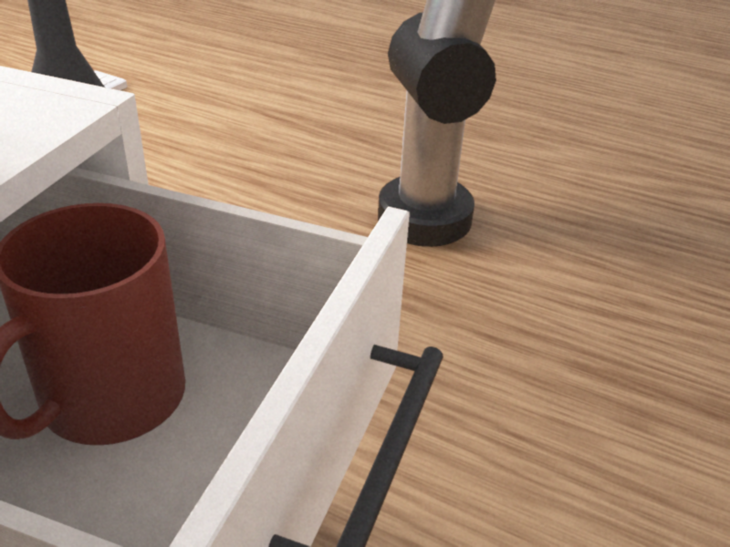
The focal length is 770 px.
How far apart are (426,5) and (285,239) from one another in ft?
1.316

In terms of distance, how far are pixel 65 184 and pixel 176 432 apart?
0.551ft

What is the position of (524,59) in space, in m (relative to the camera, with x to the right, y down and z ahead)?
(0.268, -0.360, 1.291)

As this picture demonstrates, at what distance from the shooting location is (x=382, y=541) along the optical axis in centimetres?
55.3

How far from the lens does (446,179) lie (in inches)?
32.33

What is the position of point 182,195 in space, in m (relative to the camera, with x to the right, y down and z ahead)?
(-0.106, -0.045, 0.447)

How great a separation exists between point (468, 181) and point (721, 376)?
387 millimetres

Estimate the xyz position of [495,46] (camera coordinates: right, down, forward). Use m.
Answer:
(0.227, -0.394, 1.333)

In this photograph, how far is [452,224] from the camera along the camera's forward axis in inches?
32.76

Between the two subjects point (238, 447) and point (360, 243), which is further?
point (360, 243)

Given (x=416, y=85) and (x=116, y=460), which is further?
(x=416, y=85)

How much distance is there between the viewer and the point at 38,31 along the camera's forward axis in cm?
62.4

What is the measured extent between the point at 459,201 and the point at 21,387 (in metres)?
0.533

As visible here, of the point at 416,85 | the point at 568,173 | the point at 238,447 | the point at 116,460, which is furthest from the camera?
the point at 568,173

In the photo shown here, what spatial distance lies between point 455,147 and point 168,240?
1.370 feet

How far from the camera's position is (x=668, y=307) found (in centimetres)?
77.9

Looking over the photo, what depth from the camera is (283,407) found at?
29.0 centimetres

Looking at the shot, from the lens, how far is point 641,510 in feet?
1.914

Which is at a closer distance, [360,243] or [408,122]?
[360,243]

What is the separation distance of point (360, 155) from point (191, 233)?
1.890 ft

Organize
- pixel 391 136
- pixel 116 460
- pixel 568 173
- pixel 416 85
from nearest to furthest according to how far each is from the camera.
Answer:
1. pixel 116 460
2. pixel 416 85
3. pixel 568 173
4. pixel 391 136

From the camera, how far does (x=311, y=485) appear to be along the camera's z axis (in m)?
0.347

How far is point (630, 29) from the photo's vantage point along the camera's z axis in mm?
1429
